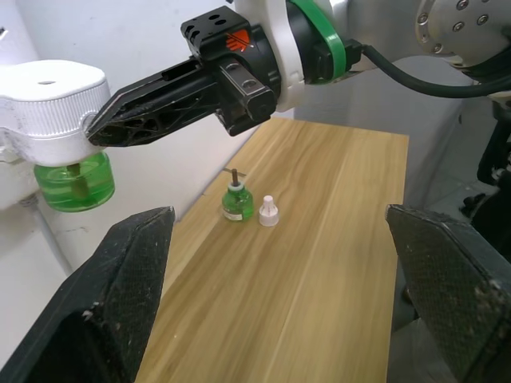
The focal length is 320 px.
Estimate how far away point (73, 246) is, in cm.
29.4
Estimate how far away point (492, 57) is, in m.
0.186
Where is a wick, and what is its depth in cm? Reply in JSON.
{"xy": [237, 201], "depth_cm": 44.0}
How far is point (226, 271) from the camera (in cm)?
39.0
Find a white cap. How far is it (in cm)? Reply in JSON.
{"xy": [268, 211], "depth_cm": 43.4}
